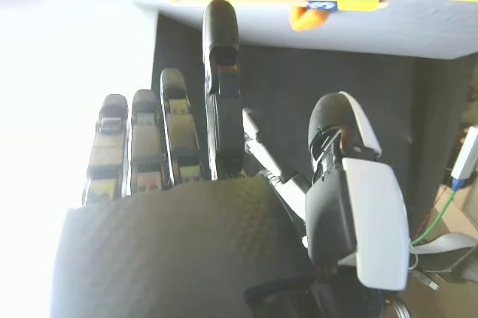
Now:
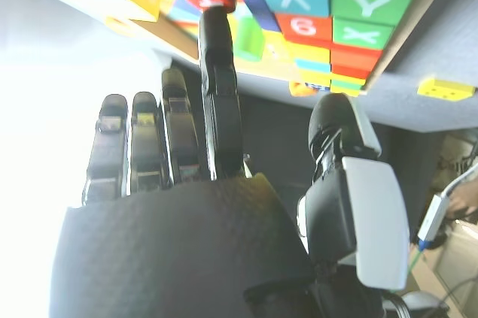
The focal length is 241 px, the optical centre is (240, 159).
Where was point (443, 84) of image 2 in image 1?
out of view
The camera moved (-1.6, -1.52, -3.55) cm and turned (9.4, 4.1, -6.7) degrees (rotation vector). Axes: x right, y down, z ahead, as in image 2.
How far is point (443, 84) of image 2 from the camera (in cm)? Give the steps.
Same point in image 1: out of view, so can't triangulate
Depth ≈ 26.2 cm
